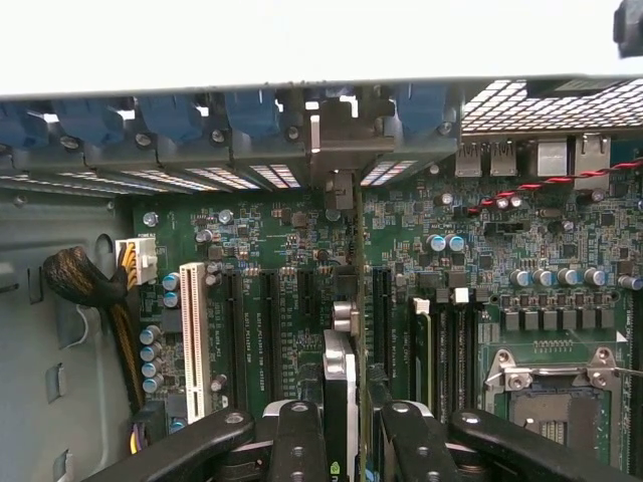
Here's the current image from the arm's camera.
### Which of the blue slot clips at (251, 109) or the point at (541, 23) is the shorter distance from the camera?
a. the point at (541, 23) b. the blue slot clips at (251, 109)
a.

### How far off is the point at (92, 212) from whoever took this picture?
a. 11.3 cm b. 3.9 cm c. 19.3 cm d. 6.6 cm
c.

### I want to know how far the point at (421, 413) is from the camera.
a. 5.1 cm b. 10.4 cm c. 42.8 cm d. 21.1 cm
b.

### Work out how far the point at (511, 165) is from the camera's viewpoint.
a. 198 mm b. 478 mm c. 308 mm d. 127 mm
a.

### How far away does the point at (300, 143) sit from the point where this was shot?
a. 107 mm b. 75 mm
a.

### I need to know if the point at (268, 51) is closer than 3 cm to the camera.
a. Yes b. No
b.

